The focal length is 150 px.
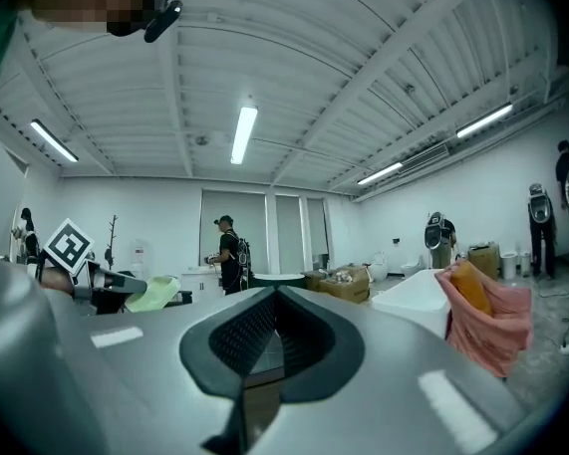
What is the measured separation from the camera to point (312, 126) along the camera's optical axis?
1958 mm

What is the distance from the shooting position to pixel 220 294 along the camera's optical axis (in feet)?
8.132

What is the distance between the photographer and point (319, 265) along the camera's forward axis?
13.706 ft

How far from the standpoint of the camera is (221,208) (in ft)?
10.799

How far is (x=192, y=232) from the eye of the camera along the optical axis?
112.31 inches

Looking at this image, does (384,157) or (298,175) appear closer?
(384,157)

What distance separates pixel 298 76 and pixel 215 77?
0.899 meters

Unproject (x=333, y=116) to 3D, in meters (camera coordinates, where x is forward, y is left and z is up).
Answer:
(1.580, -0.644, 1.384)

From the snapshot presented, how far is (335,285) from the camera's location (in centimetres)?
251.8

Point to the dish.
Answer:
[154, 293]

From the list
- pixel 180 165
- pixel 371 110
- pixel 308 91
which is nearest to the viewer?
pixel 308 91

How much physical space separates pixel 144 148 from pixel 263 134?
215.5 cm

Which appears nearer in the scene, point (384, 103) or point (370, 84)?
point (370, 84)

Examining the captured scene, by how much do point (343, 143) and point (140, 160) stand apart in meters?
4.017

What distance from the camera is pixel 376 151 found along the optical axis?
8.941 ft

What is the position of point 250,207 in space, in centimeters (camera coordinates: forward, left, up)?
(359.2, 82.9, 48.4)

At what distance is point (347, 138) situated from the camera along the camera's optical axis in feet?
7.638

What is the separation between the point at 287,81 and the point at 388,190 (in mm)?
4150
